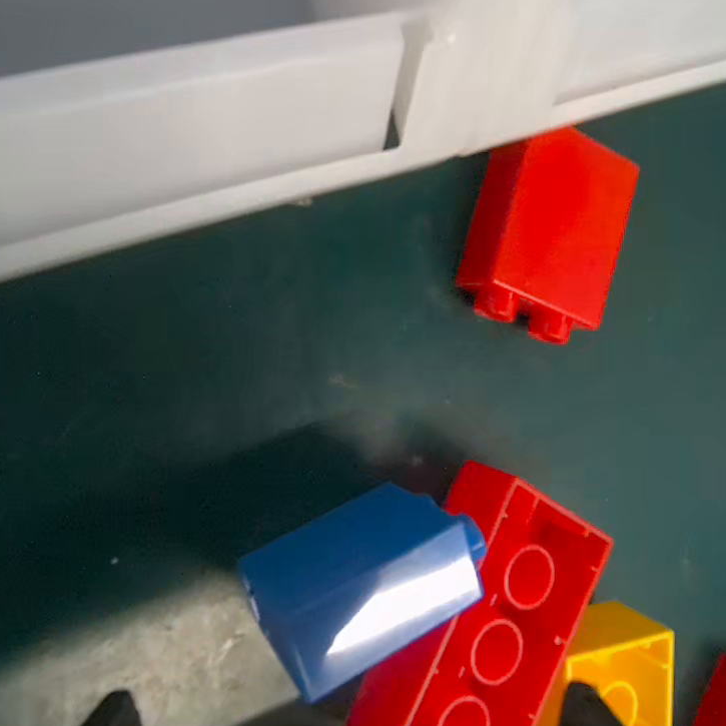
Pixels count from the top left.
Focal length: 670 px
### In the photo, does the small blue plastic brick at x=370, y=578 lie right or left of the small red lego at x=556, y=194? Answer in JSON.
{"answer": "left"}

### Toward which side of the frame must the yellow lego at x=623, y=645 be moved to get to the small blue plastic brick at x=370, y=578? Say left or right. Answer in JSON.
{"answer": "left"}

### Up or down: where is the small blue plastic brick at x=370, y=578 in the image relative to the small red lego at x=556, y=194? Answer in JSON.
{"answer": "down"}

### Is the small blue plastic brick at x=370, y=578 too wide to fit between gripper fingers opened all the way to 7 cm? Answer in JSON.
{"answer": false}

